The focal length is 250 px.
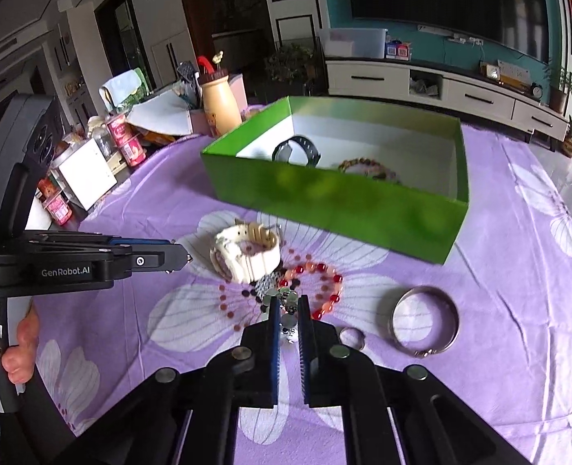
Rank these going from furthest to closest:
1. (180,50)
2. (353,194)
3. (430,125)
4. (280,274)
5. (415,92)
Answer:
(180,50)
(415,92)
(430,125)
(280,274)
(353,194)

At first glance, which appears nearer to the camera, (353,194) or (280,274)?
(353,194)

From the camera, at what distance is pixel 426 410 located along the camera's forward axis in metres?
0.044

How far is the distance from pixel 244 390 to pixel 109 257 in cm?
9.4

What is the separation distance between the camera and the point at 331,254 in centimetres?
23.3

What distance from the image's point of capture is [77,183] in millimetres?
370

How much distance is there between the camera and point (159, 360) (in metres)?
0.178

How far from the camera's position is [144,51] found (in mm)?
2115

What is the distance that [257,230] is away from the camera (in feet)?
0.805

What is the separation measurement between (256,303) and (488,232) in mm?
258

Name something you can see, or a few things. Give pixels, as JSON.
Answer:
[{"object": "small ring", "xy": [351, 337]}, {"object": "red bead bracelet", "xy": [327, 284]}, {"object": "pale green bracelet", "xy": [288, 321]}, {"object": "silver bangle", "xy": [425, 321]}]

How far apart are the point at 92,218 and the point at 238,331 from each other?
0.378 metres

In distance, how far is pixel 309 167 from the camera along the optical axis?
20.6 centimetres

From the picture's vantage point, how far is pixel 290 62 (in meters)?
1.651

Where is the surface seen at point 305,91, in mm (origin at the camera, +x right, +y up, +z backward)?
(134, 1006, -1586)

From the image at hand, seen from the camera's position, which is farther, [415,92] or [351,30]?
[415,92]

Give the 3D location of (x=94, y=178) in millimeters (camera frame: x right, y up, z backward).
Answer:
(-399, 116, -404)

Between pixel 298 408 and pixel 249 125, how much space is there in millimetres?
332
